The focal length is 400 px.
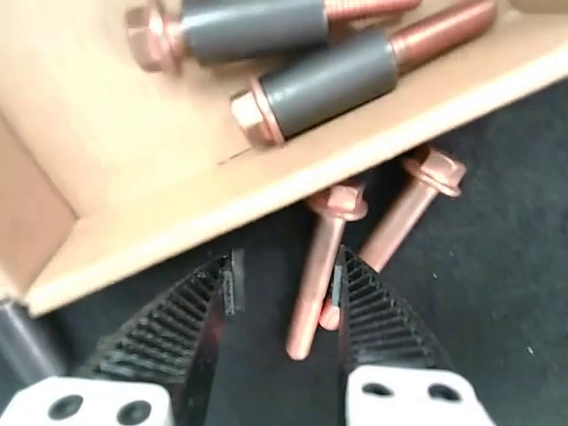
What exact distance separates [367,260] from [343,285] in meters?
0.024

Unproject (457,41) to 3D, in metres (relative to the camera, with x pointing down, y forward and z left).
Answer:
(-0.042, 0.104, -0.047)

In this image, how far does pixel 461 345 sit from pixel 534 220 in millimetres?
50

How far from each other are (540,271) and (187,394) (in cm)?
11.9

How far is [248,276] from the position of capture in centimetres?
13.7

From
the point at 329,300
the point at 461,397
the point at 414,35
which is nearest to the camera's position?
the point at 461,397

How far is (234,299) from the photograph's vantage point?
0.120 meters

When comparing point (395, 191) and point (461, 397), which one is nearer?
point (461, 397)

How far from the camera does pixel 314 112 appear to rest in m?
0.102

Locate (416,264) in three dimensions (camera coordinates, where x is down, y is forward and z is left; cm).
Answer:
(1.9, 13.4, -4.6)

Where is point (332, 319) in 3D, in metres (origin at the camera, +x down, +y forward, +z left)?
(0.039, 0.138, -0.019)

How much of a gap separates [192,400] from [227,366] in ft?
0.213

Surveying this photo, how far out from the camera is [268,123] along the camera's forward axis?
0.102 metres

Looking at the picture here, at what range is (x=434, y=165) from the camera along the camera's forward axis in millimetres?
113

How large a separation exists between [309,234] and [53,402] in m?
0.083

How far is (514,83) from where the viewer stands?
74 millimetres

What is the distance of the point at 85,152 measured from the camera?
12.1cm

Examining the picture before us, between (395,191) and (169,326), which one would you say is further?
(395,191)

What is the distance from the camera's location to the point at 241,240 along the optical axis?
13.3 cm

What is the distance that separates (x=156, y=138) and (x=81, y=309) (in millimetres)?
67

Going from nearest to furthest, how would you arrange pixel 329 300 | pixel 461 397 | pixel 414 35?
pixel 461 397, pixel 414 35, pixel 329 300

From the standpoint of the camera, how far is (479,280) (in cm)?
13.5

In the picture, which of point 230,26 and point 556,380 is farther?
point 556,380
